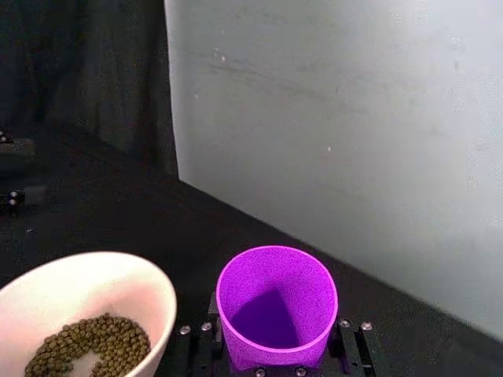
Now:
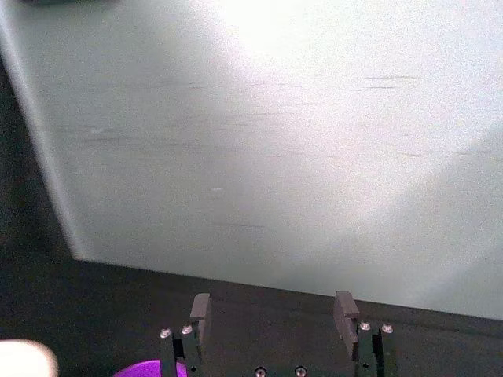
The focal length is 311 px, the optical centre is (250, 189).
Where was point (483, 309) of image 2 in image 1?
out of view
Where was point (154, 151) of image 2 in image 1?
[275, 93]
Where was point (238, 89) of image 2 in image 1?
[390, 42]
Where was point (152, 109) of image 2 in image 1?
[286, 47]
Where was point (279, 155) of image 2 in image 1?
[413, 129]
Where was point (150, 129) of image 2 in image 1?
[277, 69]
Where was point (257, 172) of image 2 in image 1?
[379, 142]
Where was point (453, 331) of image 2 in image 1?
out of view
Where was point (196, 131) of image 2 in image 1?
[326, 81]
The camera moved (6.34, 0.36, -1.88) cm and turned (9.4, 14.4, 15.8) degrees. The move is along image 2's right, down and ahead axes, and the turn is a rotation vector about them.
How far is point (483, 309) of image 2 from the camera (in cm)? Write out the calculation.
Match in image 1: out of view, so can't triangulate
Estimated depth ≈ 65.9 cm
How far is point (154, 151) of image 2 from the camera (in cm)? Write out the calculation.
Match in image 1: (275, 93)
Lens distortion: small
Without the rotation = (275, 93) rotated by (-9.4, -14.4, -15.8) degrees = (178, 153)
Shift in x = 178 - 154 = 24 px
Pixels from centre = 178 - 250 = -72 px
Depth = (focal length · move right - pixels from centre · move ahead) / shift = (311 · 6.34 - (-72) · (-1.88)) / 24 = (1971.74 - 135.36) / 24 = 1836.38 / 24 = 76.5 cm
